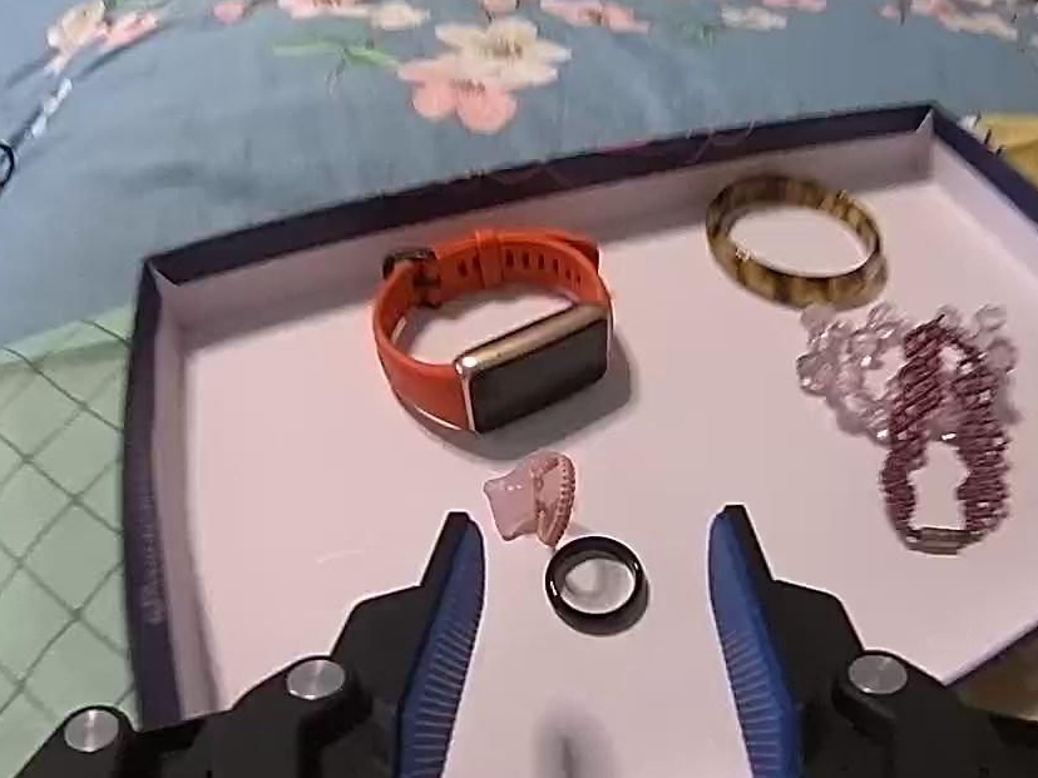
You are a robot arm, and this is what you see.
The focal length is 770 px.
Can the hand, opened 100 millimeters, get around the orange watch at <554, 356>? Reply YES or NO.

YES

